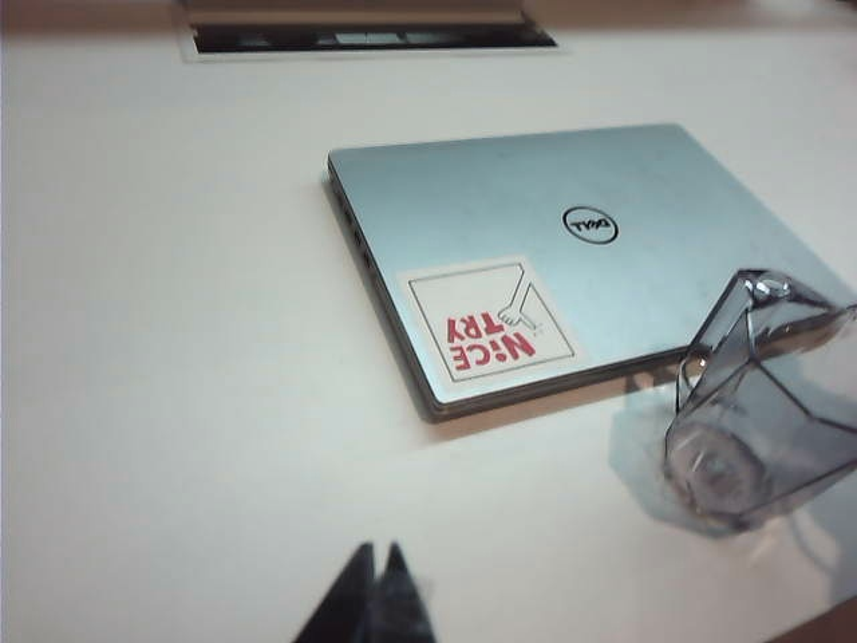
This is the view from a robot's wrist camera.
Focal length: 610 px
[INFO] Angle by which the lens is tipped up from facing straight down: 42°
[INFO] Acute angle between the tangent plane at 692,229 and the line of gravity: 89°
